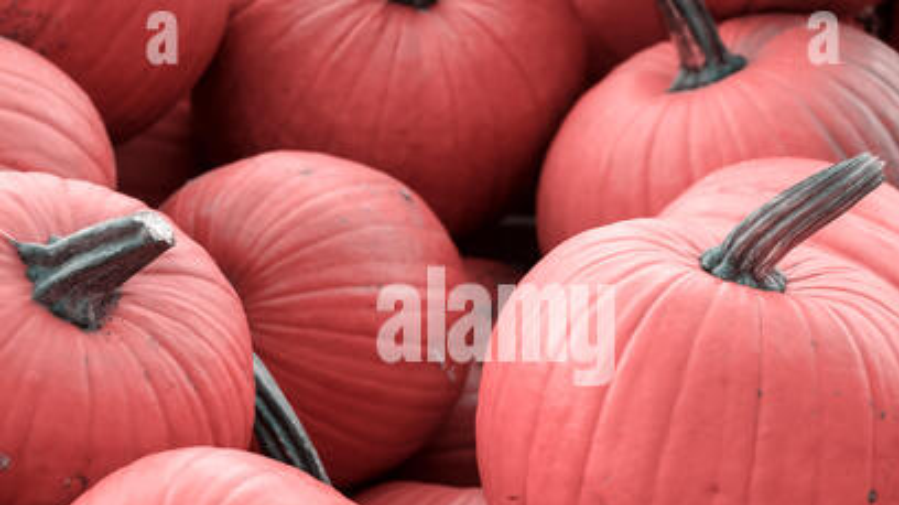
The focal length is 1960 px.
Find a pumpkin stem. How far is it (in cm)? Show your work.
Pixel: (792, 223)
Opposite edges: (717, 276), (880, 159)
Size in the image = √((880 - 717)² + (276 - 159)²) = 201 px
Actual size ≈ 11.1 cm
Distance = focal length × actual size / size in the image = 1960 × 11.1 / 201 = 108.2 cm
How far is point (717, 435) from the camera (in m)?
1.033
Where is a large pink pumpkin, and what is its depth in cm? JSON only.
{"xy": [728, 442], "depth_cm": 103.2}
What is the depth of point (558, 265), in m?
1.134
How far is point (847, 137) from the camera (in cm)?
141.6
